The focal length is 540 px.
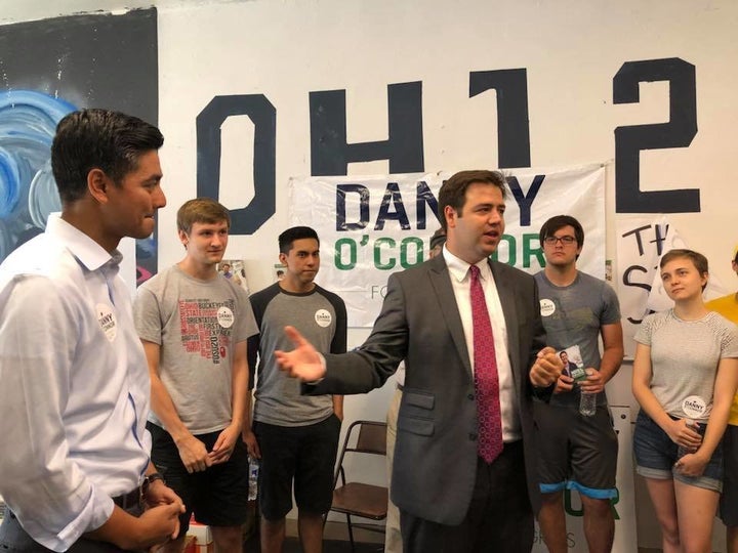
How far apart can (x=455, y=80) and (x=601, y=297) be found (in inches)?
61.5

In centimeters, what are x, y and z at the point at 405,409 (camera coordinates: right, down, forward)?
(11, 40, 163)

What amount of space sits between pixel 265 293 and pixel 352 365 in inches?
48.1

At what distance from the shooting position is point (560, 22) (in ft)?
10.3

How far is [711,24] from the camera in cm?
297

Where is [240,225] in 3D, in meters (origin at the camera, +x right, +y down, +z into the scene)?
(-0.85, -0.33, 3.54)

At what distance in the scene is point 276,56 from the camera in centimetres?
351

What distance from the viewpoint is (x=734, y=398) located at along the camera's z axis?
2.36m

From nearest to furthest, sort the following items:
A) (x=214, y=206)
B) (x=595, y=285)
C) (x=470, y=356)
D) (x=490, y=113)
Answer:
(x=470, y=356) → (x=214, y=206) → (x=595, y=285) → (x=490, y=113)

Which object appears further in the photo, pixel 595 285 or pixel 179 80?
pixel 179 80

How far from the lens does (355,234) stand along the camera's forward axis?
3400 millimetres

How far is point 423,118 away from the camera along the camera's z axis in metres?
3.31

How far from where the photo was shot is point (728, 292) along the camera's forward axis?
2941mm

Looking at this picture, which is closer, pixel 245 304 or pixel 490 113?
pixel 245 304

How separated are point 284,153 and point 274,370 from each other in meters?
1.60

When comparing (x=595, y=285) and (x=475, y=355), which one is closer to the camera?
(x=475, y=355)

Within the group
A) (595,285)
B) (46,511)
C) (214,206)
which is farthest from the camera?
(595,285)

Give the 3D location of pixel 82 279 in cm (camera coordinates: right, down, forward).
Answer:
(-55, 0, 104)

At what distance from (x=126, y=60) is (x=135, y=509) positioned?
11.3ft

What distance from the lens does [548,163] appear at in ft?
10.4

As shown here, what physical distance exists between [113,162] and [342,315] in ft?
5.48

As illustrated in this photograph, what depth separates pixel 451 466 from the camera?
1521mm

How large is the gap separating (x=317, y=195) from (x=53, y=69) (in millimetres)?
2152
